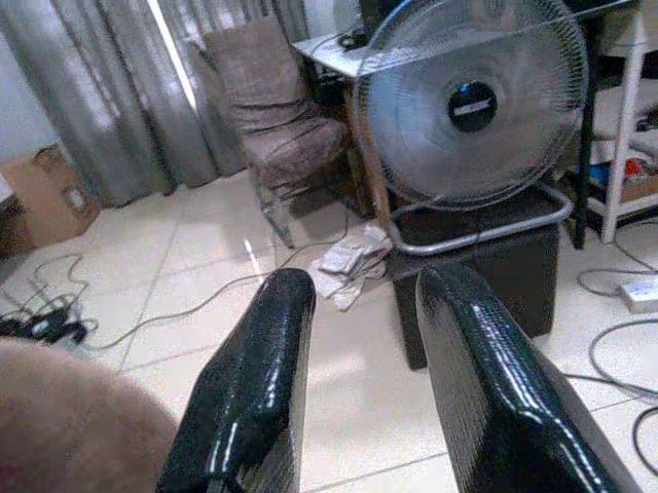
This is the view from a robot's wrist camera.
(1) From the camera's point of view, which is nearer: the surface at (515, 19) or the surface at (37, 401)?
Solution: The surface at (37, 401) is closer to the camera.
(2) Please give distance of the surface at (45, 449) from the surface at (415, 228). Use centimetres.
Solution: Roughly 80.3 cm.
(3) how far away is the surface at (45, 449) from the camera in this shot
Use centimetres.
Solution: Somewhere near 44.8 cm.
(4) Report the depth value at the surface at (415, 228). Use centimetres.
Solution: 101.4 cm, roughly.
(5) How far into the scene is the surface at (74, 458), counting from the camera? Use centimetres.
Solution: Its depth is about 45.6 cm.
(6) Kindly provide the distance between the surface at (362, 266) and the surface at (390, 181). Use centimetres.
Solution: roughly 47.1 cm
